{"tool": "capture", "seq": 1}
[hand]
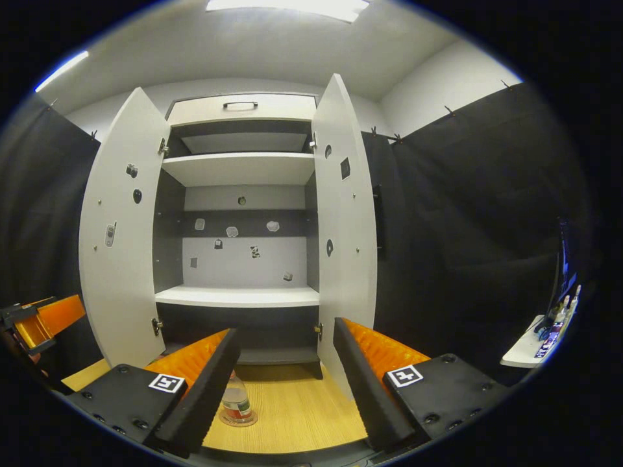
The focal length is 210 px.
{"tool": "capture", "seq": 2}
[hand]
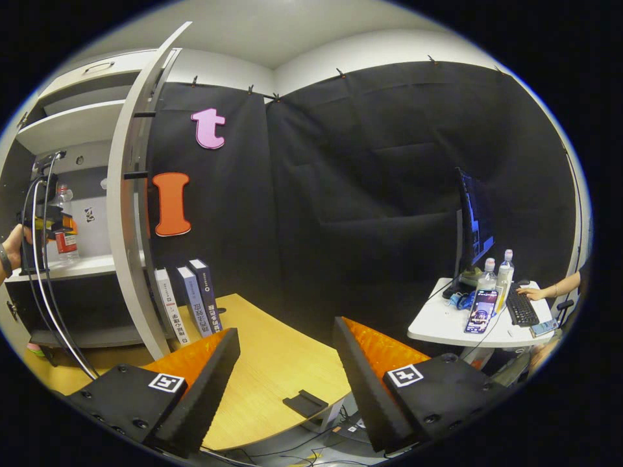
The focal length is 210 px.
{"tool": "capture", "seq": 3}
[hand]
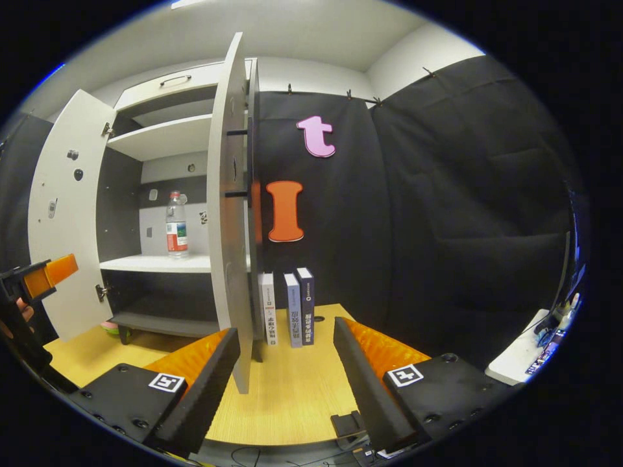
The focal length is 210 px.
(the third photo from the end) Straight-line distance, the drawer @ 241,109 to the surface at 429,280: 1254 mm.
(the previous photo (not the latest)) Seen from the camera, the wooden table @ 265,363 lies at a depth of 458 mm.
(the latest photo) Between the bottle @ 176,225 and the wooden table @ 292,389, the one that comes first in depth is the wooden table.
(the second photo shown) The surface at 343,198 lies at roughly 945 mm from the camera.
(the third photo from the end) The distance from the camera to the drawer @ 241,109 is 528 mm.
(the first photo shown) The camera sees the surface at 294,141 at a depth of 722 mm.
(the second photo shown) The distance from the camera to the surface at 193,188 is 773 mm.
